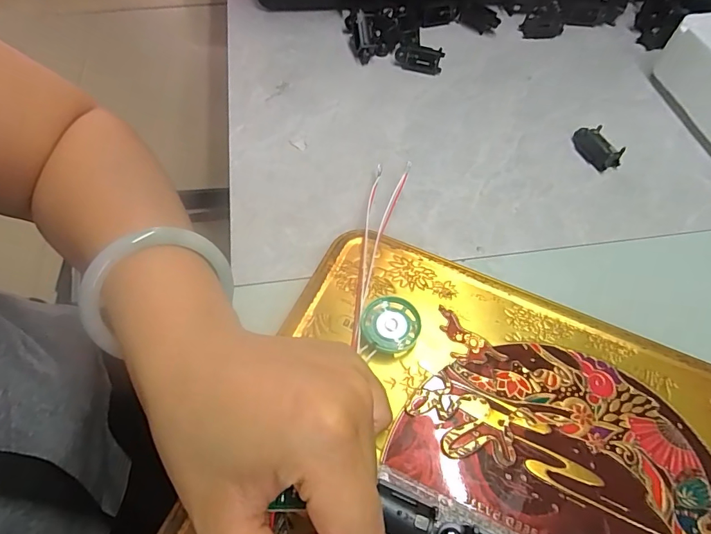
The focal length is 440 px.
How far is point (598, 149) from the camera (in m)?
0.288
